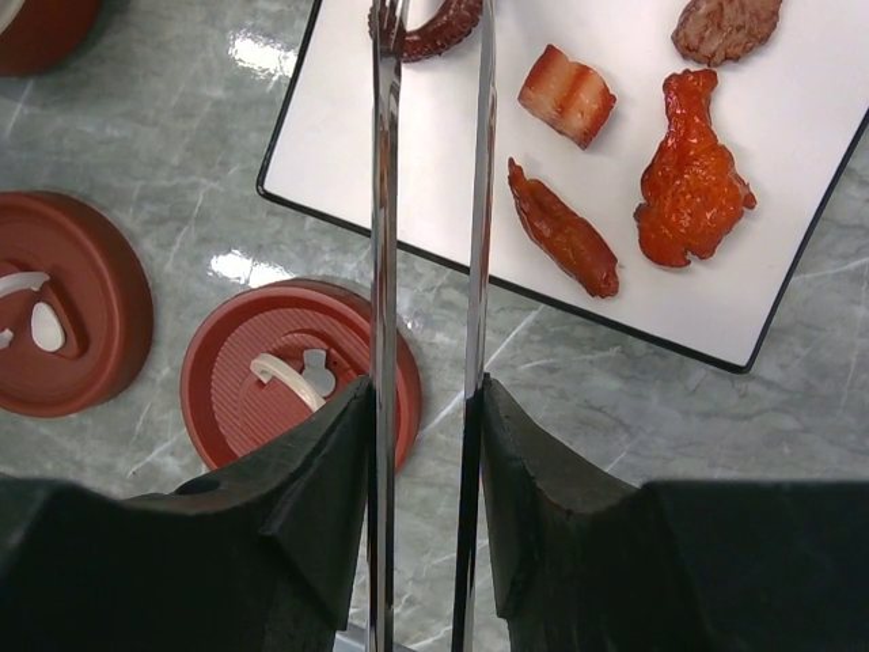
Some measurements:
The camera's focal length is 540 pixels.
To reach the white plate at pixel (789,105), the hand has to go right.
For the fingertips to be even with the white plate at pixel (789,105), the arm must advance 110 millimetres.
